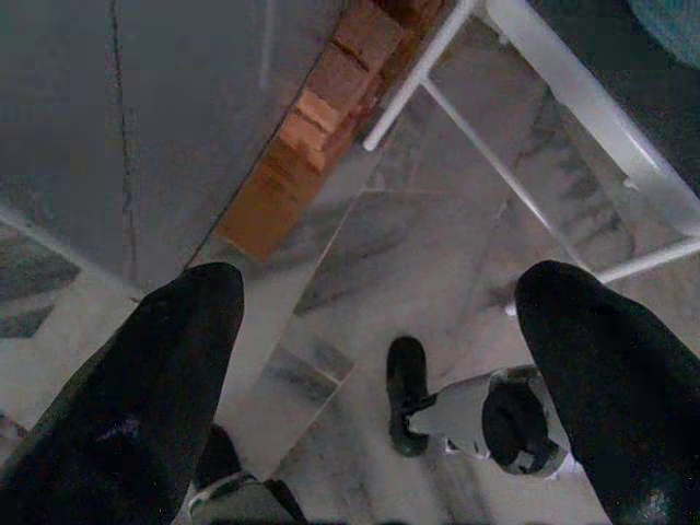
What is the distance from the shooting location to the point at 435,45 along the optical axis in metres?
0.587

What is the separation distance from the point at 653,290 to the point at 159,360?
1035 mm

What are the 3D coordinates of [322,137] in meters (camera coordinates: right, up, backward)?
(-0.044, 0.188, -0.659)

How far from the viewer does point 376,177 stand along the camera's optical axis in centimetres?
77.9

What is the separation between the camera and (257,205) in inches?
27.68

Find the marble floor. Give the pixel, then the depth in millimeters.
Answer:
(438,273), 770 millimeters

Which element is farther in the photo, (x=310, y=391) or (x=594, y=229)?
(x=594, y=229)

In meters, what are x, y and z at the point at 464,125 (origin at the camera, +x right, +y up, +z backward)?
(0.165, 0.204, -0.650)

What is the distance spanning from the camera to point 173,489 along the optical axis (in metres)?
0.069

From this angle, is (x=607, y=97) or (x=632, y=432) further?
(x=607, y=97)

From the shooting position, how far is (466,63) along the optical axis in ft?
2.863

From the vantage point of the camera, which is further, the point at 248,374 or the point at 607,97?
the point at 248,374

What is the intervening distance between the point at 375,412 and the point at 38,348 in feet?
1.629

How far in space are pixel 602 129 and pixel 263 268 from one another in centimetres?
49.3

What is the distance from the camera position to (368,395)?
70.3 centimetres

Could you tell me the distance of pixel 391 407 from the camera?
704mm

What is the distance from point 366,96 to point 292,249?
26.5cm

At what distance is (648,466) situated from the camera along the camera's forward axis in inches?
2.46
